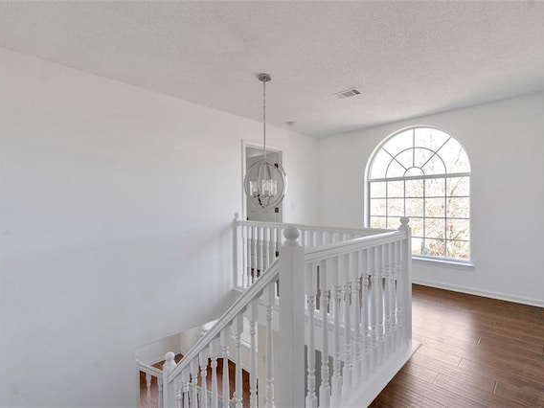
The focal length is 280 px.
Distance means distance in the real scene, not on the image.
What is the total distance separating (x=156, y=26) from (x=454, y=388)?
11.3 feet

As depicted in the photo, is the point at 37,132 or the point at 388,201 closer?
the point at 37,132

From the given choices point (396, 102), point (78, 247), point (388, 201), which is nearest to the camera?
point (78, 247)

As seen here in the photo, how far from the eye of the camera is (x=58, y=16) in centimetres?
213

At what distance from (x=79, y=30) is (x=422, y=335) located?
4.02 m

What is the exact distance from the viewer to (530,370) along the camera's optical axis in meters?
2.11

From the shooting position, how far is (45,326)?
2.73 m

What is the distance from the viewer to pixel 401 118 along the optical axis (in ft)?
14.3

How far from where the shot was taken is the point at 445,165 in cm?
424

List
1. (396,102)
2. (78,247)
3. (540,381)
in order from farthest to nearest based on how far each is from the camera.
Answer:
(396,102)
(78,247)
(540,381)

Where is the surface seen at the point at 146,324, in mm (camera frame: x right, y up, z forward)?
(-1449, -1387, 3337)

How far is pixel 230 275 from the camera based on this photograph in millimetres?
4219

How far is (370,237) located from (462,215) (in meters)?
2.99

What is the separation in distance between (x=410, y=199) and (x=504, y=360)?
2.78 meters

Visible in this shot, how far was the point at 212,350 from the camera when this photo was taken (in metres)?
1.67

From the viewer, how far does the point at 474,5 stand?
1.89 meters

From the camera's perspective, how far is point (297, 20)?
6.87 ft

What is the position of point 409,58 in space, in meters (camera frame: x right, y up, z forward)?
(1.27, 1.34, 2.59)

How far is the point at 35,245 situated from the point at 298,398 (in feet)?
8.97

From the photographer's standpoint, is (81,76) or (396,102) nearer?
(81,76)

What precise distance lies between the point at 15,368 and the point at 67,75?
2.75m

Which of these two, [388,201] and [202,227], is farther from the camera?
[388,201]

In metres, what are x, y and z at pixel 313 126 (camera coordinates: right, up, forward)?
(0.73, 1.35, 4.95)
